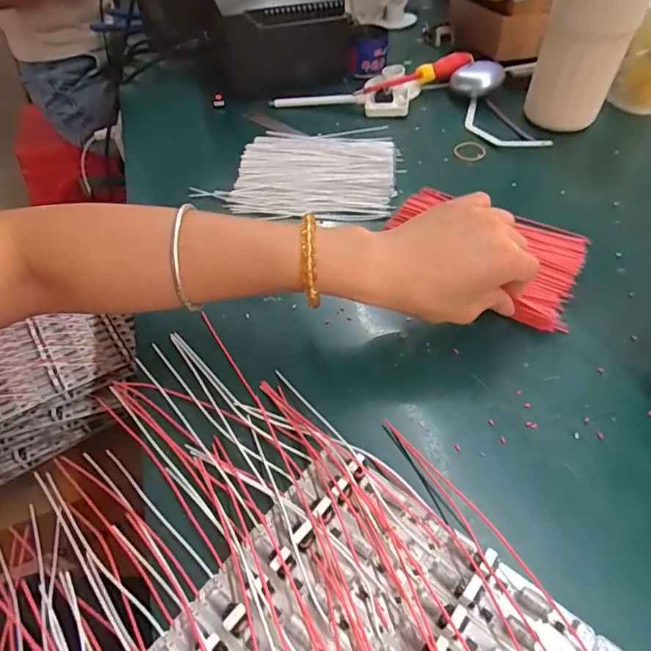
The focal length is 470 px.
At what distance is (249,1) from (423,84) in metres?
0.197

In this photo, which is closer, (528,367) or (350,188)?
(528,367)

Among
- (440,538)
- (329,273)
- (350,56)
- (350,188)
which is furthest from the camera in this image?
(350,56)

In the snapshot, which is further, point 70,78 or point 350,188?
point 70,78

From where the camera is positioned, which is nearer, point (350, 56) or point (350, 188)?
point (350, 188)

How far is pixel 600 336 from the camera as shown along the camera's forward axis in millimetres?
317

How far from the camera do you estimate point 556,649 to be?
205 millimetres

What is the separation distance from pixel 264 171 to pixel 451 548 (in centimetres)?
34.4

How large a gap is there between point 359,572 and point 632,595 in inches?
5.10

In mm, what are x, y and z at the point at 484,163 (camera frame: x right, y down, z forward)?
(151, -153, 445)

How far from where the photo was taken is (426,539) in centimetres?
23.7

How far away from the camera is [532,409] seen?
0.931ft

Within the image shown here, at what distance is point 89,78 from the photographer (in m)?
0.923

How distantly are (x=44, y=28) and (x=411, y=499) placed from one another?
1.073 meters

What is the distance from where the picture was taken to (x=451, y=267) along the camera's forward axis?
0.266 meters

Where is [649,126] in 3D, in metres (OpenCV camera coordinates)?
(0.353, -0.217, 0.514)

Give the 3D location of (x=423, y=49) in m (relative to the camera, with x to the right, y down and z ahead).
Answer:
(0.122, -0.344, 0.588)

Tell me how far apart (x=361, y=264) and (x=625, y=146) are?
447mm

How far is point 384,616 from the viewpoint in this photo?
0.215m

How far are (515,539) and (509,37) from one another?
0.531m

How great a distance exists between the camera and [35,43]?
36.67 inches

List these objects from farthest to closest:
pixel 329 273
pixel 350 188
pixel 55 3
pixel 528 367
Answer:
pixel 55 3, pixel 350 188, pixel 528 367, pixel 329 273

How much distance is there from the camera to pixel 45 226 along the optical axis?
0.877 feet
